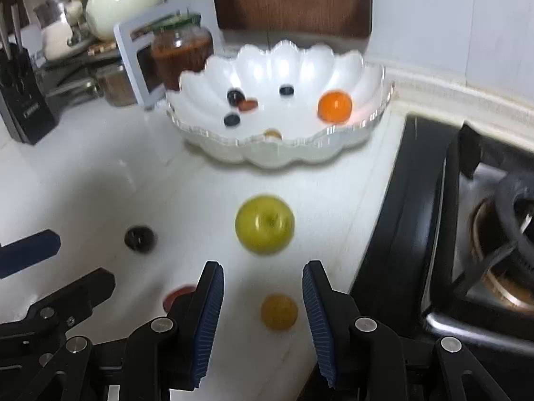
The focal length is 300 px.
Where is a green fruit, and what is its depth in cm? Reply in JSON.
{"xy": [264, 222], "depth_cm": 22.3}
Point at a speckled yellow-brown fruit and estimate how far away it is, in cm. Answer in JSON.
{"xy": [278, 308], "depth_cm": 19.0}
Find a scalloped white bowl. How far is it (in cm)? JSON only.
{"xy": [199, 108], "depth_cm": 39.6}
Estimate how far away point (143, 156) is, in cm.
38.4
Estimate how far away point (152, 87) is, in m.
0.471
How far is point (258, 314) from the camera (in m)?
0.208
